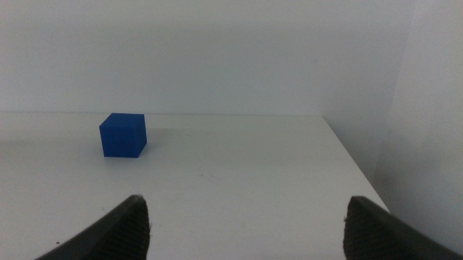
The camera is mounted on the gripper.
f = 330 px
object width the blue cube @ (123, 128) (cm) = 6.8
